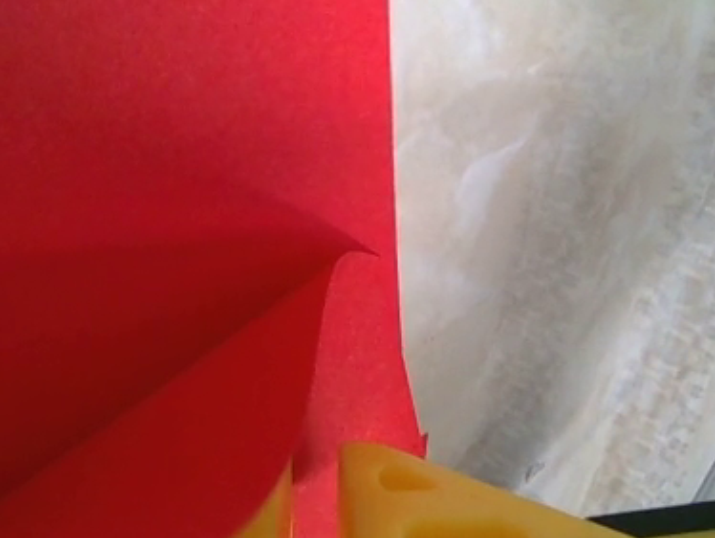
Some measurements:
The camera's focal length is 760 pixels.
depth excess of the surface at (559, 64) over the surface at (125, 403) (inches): 2.3
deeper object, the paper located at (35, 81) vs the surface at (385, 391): surface at (385, 391)
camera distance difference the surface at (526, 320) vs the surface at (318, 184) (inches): 2.9
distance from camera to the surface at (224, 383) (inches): 3.1
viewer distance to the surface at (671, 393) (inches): 13.4
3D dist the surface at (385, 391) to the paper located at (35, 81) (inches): 2.9
